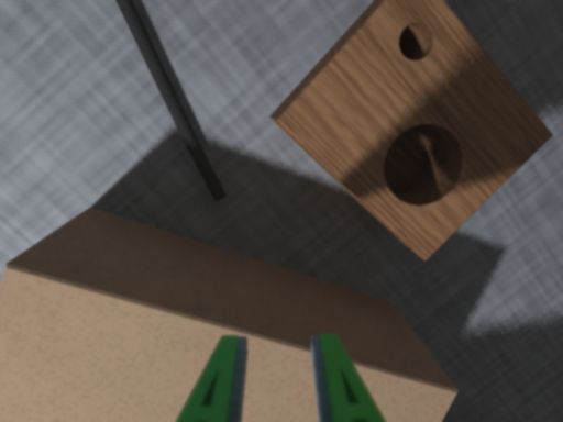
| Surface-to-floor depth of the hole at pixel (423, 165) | 3.1 cm |
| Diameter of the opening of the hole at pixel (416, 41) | 1.2 cm |
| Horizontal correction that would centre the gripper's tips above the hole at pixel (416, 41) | 9.6 cm |
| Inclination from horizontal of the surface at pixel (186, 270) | 90° |
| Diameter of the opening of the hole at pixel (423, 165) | 3.1 cm |
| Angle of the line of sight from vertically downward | 16° |
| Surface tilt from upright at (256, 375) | 90° |
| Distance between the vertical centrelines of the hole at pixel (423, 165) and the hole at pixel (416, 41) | 4.4 cm |
